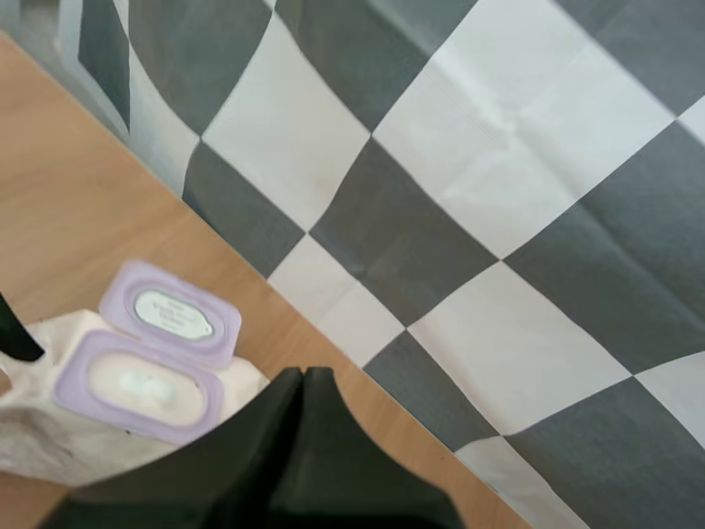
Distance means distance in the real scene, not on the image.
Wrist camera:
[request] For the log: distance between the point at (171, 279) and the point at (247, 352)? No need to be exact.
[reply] approx 12 cm
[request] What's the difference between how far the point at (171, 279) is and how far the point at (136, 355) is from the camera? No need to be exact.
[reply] The gap is 6 cm.
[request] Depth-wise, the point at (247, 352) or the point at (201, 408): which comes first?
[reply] The point at (201, 408), I think.
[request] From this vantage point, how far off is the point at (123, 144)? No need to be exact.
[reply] Roughly 51 cm.
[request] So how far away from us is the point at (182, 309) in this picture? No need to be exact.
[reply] I'd estimate 37 cm.
